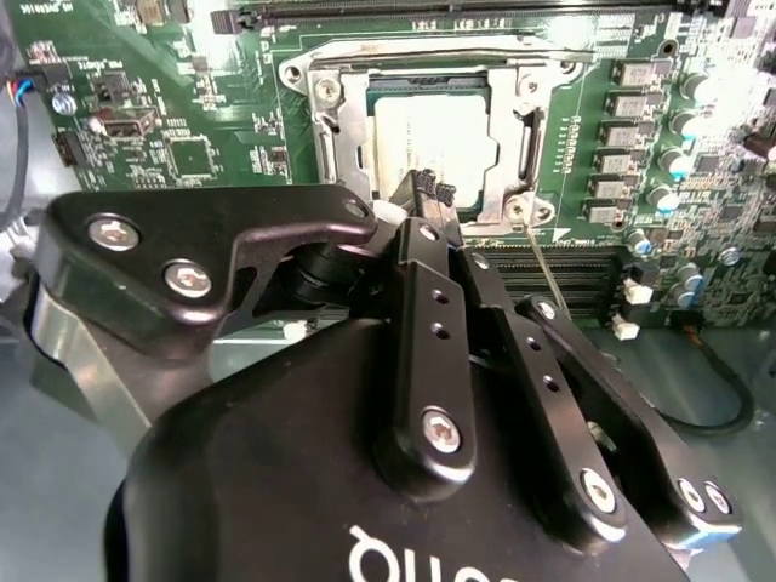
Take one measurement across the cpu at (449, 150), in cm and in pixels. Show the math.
Real size: about 4.4 cm
Edges: (374, 150), (495, 150)
Size in pixels = 495 - 374 = 121 px
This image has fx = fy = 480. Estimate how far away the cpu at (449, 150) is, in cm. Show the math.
Depth = focal length * real size / size in pixels = 480 * 4.4 / 121 = 17.5 cm
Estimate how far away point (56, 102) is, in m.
0.177
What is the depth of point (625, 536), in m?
0.077
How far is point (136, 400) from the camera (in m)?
0.067
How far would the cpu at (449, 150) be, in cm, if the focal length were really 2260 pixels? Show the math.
Depth = focal length * real size / size in pixels = 2260 * 4.4 / 121 = 82.2 cm
